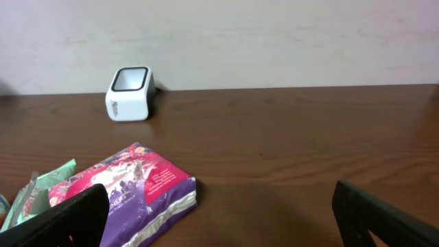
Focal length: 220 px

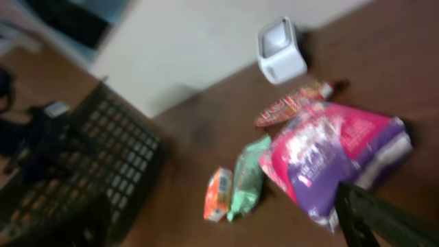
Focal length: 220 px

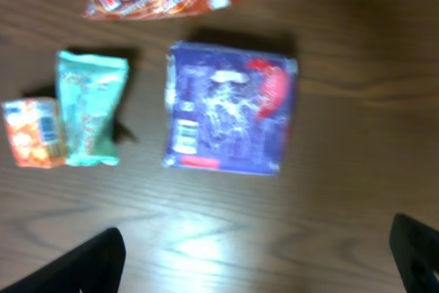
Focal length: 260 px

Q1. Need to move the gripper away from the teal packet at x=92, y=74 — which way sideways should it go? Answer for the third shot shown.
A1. right

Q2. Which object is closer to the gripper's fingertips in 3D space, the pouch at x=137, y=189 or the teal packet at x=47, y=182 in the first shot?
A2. the pouch

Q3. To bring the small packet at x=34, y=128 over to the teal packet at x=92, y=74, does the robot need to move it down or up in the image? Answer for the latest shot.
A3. up

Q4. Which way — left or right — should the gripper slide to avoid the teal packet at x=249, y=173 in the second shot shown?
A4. left

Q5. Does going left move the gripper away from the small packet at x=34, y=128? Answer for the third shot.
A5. no

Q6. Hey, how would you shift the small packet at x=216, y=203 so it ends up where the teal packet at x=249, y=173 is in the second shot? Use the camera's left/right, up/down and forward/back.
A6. right 4.7 centimetres; up 4.7 centimetres; back 1.3 centimetres

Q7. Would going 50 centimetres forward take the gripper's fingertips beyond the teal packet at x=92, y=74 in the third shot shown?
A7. yes

